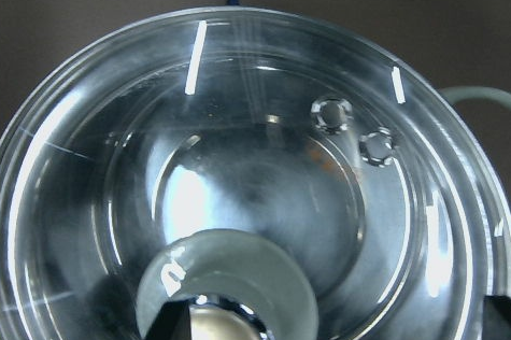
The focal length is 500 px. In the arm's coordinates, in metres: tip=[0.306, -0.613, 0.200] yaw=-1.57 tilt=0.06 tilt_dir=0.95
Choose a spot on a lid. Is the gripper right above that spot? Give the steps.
Lid: pixel (268, 124)
Spot straight below the gripper: (327, 205)
Gap right in the picture ≈ -0.033 m
Gap up in the picture ≈ 0.051 m
Picture right, in the arm's axes = (cos(yaw), sin(yaw)) = (cos(-1.57), sin(-1.57)) = (0.001, -1.000)
Picture up, in the arm's axes = (-sin(yaw), cos(yaw)) = (1.000, 0.001)
Move = gap right * picture right + gap up * picture up = -0.033 * (0.001, -1.000) + 0.051 * (1.000, 0.001) = (0.051, 0.033) m
Goal = tip + move = (0.306, -0.613) + (0.051, 0.033) = (0.357, -0.580) m
Distance to move = sqrt(0.051^2 + 0.033^2) = 0.061 m
Lined up (within 0.02 m)? 0.061 >= 0.02, so no
